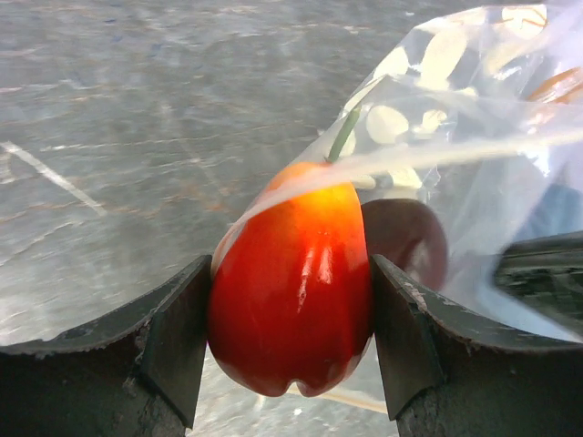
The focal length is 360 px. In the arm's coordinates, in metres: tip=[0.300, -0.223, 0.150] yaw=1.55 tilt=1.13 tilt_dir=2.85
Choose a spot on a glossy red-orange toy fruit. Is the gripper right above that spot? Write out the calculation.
Glossy red-orange toy fruit: at (290, 307)
Going straight down, the gripper lands at: (291, 263)
Gap right in the image ≈ -0.021 m
Gap up in the image ≈ -0.014 m
Image right, in the arm's axes = (cos(yaw), sin(yaw)) = (cos(1.55), sin(1.55)) = (0.021, 1.000)
Image up, in the arm's axes = (-sin(yaw), cos(yaw)) = (-1.000, 0.021)
Move = gap right × image right + gap up × image up = -0.021 × (0.021, 1.000) + (-0.014) × (-1.000, 0.021) = (0.014, -0.021) m
New position = tip + move = (0.300, -0.223) + (0.014, -0.021) = (0.314, -0.244) m
Distance to move = √(0.014² + (-0.021)²) = 0.025 m
Lined up (within 0.02 m)? 0.025 ≥ 0.02, so no
